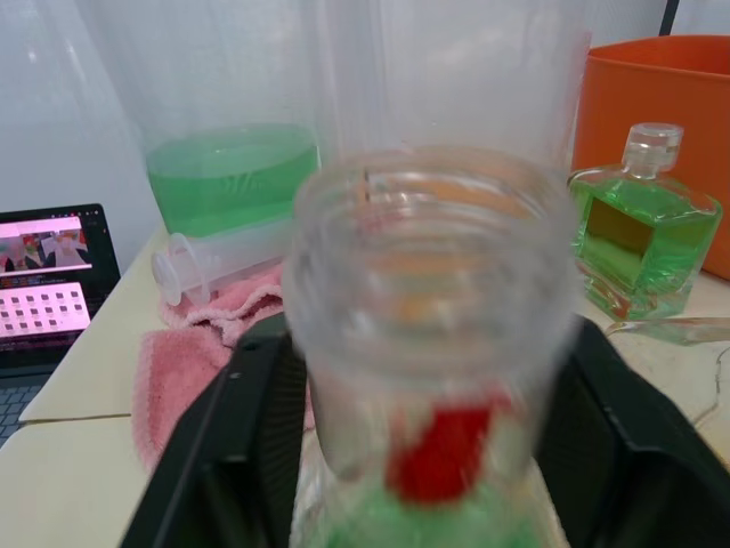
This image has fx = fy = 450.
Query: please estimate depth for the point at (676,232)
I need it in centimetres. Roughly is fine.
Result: 29 cm
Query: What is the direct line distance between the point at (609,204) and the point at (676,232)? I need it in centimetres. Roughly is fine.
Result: 4 cm
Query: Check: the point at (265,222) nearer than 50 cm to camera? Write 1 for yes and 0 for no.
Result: 1
